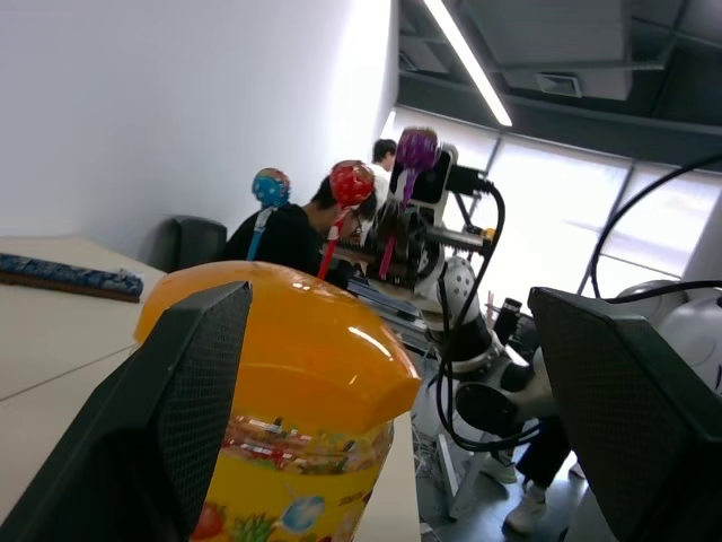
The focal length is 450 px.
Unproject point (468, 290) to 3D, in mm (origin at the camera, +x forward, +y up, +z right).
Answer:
(408, -15, 99)

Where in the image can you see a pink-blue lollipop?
(271, 186)

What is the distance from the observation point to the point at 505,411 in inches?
16.70

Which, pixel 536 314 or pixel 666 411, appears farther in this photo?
pixel 536 314

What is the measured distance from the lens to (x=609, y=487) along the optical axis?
71 millimetres

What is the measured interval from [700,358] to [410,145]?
242mm

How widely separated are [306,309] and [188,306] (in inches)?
4.45

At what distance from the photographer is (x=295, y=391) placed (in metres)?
0.17

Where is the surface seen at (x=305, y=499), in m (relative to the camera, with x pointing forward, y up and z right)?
(0.178, -0.091, -0.022)

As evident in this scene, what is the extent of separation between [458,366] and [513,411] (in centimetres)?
6.6

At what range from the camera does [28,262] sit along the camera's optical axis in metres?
0.65

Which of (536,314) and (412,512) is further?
(412,512)

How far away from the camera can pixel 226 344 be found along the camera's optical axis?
0.279ft

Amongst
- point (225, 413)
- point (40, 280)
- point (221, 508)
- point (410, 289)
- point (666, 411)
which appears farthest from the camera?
point (40, 280)

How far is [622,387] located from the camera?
6.8cm

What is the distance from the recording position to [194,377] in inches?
2.71

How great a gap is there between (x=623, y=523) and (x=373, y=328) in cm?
14.5

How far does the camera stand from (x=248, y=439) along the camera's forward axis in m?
0.17
